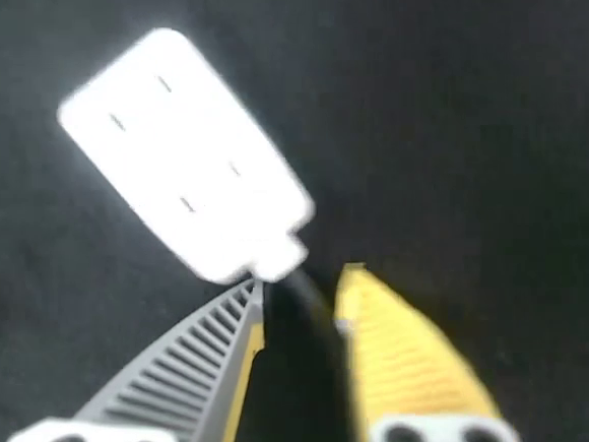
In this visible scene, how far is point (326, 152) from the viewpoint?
9.6 centimetres

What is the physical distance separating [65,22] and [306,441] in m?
0.104

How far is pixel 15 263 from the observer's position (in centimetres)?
9.5

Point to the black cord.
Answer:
[316, 303]

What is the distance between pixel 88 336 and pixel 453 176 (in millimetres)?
85

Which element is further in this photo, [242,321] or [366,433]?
[242,321]

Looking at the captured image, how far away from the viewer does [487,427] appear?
0.073 meters

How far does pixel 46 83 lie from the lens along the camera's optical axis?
89 millimetres

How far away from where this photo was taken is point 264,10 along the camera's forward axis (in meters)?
0.090

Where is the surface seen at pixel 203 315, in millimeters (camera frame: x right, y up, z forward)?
(-19, -20, 99)

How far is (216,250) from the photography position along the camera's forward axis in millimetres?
89

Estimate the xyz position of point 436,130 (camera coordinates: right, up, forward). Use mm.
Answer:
(30, 19, 98)

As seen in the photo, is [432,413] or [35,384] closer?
[432,413]

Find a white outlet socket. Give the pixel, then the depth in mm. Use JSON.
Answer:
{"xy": [186, 158], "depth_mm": 84}

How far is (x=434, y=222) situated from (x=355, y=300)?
24 mm

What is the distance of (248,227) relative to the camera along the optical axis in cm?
8.9

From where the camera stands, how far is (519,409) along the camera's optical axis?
111mm

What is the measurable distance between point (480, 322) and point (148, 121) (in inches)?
3.30
